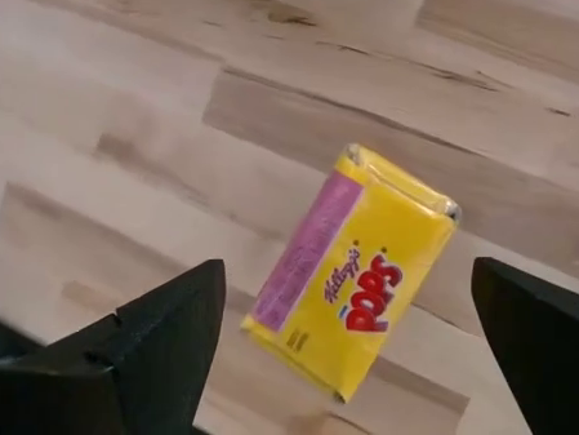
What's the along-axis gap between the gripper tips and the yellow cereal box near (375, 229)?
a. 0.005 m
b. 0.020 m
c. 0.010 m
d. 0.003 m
b. 0.020 m
